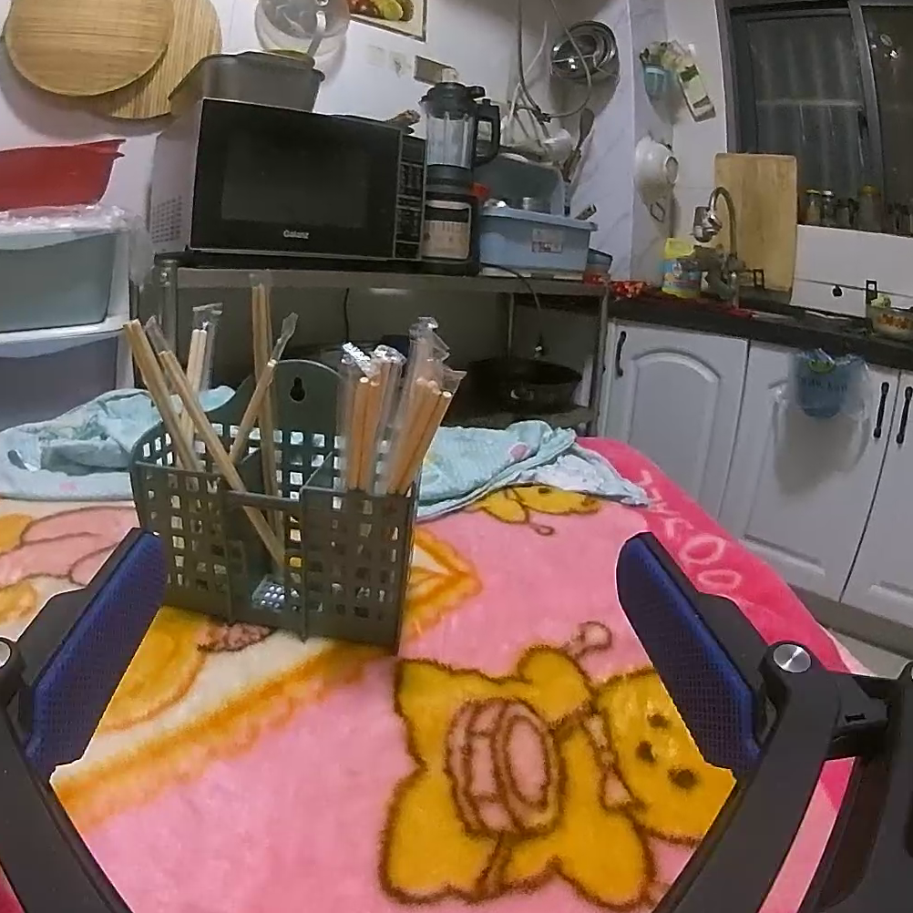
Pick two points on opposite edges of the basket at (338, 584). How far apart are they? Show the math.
True size ≈ 17.5 cm
Edge pixels: (255, 623), (292, 359)
Size in pixels = √((292 - 255)² + (623 - 359)²) = 267 px
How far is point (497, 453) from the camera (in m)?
0.621
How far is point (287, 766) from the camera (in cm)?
21.8
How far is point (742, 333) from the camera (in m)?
1.176
